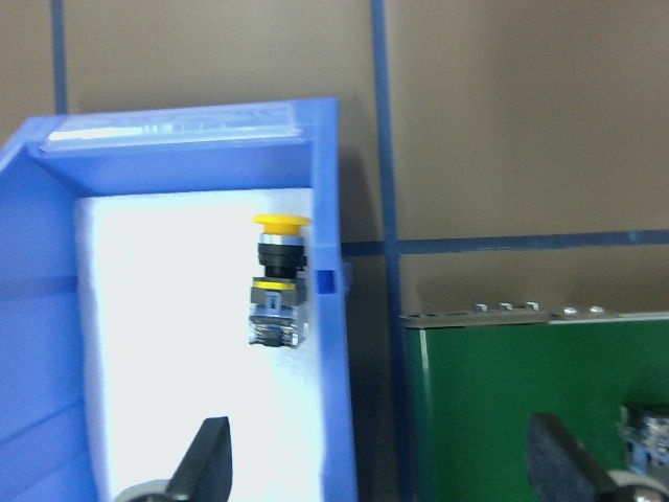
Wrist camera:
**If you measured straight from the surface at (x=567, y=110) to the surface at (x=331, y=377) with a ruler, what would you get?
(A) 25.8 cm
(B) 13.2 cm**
A

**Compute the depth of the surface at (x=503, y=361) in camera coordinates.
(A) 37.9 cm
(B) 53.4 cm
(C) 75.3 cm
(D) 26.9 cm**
D

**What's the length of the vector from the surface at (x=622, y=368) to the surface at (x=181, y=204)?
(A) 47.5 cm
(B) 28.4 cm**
B

